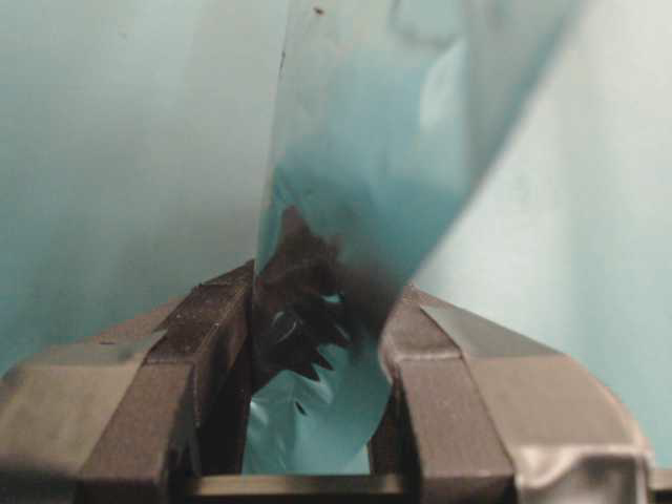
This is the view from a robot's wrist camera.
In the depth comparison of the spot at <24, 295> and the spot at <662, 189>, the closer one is the spot at <24, 295>.
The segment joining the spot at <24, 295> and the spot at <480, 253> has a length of 5 inches.
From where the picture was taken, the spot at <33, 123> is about 7 inches away.
